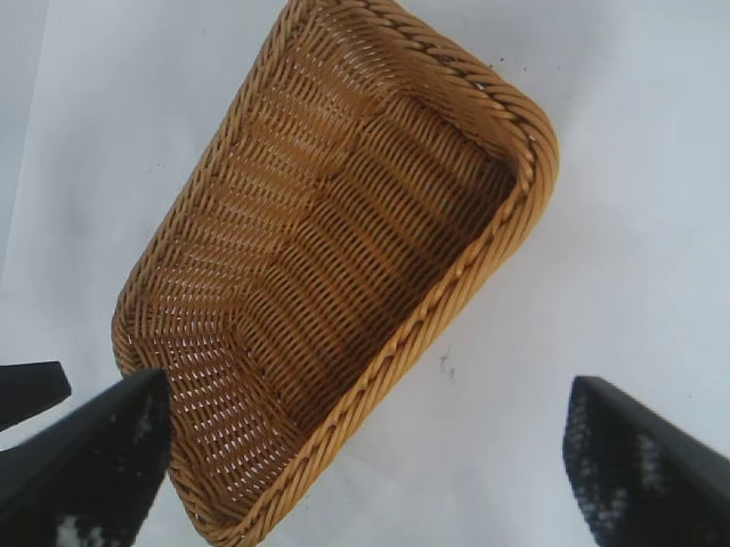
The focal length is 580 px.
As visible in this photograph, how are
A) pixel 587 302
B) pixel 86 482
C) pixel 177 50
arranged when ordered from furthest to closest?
pixel 177 50
pixel 587 302
pixel 86 482

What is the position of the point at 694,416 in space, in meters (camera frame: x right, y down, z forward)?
(0.148, 0.071, 0.269)

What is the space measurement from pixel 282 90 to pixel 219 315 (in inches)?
6.56

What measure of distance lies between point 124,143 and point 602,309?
0.43 metres

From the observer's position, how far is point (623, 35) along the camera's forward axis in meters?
0.31

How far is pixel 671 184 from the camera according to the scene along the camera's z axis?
0.29m

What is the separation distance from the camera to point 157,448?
0.12m

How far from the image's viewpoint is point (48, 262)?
0.57m

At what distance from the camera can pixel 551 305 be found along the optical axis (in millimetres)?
307

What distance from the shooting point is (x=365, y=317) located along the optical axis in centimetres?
36.2

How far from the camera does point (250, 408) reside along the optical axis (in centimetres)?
37.6

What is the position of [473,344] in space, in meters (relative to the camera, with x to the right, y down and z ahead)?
(0.059, 0.047, 0.327)

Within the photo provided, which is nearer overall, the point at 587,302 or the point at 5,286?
the point at 587,302

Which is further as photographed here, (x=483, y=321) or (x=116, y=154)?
(x=116, y=154)

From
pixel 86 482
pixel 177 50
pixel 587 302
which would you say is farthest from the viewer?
pixel 177 50

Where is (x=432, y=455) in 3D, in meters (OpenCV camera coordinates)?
(0.036, 0.110, 0.332)

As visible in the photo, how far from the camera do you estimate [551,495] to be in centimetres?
29.6

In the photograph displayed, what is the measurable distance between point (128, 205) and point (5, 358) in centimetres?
22.4

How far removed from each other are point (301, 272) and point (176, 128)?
19.4 cm

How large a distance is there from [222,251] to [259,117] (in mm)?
93

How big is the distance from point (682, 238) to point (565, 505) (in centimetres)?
14.2

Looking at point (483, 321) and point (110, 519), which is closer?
point (110, 519)

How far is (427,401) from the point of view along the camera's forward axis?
13.31 inches
